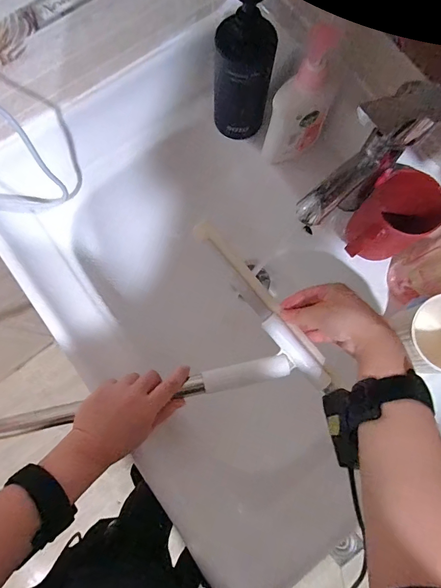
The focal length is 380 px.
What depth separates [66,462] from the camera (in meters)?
0.363

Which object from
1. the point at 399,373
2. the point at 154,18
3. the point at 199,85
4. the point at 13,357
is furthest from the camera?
the point at 13,357

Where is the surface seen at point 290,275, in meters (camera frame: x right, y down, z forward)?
(0.112, -0.030, 0.613)

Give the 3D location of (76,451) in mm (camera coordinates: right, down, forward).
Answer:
(-140, 154, 370)

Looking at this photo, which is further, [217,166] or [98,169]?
[217,166]

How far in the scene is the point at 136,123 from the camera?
0.521m

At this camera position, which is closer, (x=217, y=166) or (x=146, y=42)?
(x=146, y=42)

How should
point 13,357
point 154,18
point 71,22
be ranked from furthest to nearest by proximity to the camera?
1. point 13,357
2. point 154,18
3. point 71,22

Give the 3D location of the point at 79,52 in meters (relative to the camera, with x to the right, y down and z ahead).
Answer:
(-0.165, -0.283, 0.445)

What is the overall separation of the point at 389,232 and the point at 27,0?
425mm

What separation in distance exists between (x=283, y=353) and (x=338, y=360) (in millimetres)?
62

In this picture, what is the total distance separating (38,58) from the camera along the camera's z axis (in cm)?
41.9

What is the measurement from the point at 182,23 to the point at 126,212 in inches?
10.07

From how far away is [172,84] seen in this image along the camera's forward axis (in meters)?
0.516

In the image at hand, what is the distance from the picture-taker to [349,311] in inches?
14.70

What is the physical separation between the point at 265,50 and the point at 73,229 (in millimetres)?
318

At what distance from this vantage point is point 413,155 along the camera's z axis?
0.458m

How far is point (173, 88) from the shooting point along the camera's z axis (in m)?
0.518

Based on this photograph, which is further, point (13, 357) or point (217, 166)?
point (13, 357)

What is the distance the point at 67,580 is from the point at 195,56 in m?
0.657

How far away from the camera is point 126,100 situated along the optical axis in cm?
50.7

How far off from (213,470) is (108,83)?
505 millimetres

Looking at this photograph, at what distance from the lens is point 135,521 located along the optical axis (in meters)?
0.563
